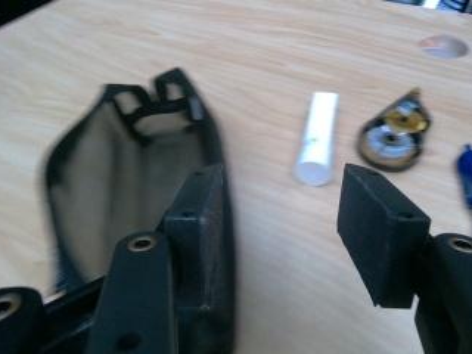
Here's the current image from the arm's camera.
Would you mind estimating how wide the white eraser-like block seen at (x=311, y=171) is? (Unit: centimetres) 2 cm
